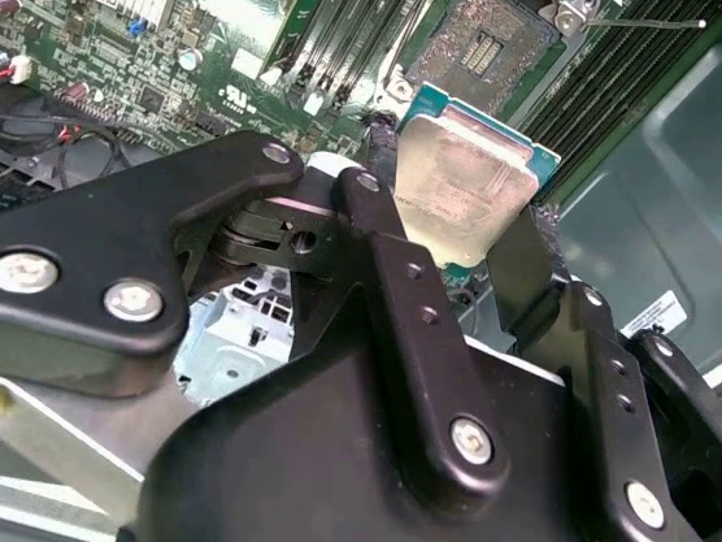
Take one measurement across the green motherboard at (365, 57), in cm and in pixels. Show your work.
Physical size ≈ 33.2 cm
Edge pixels: (29, 57), (695, 57)
Apparent size = 695 - 29 = 666 px
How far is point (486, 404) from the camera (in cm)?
6.8
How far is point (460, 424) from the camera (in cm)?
6.3
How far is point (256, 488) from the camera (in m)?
0.05
